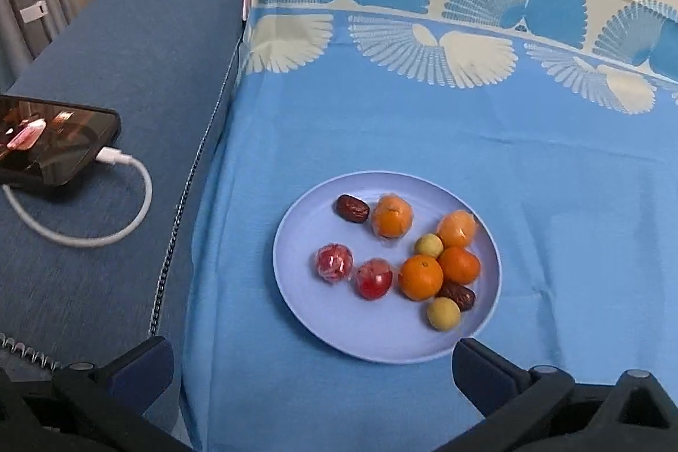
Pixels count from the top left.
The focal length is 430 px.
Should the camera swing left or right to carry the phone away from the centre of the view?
right

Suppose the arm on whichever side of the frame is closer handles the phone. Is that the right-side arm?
no

